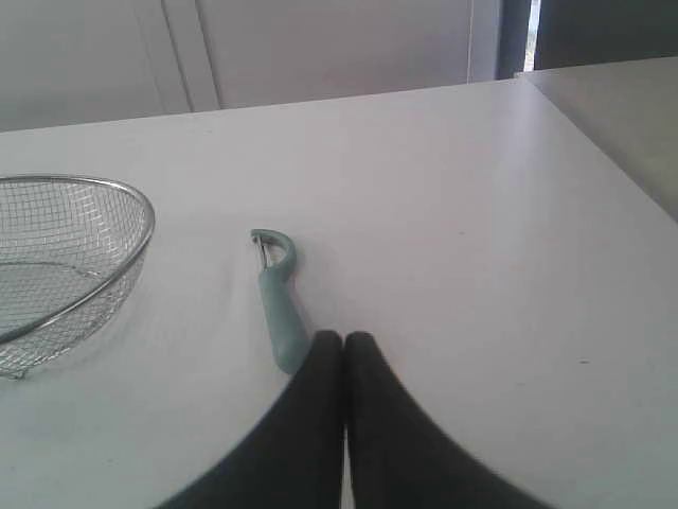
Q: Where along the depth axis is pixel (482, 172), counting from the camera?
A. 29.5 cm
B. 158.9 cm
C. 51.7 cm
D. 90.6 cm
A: C
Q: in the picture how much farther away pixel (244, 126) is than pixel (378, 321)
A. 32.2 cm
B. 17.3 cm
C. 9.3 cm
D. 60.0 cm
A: A
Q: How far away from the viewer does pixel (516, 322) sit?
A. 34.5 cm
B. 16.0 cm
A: A
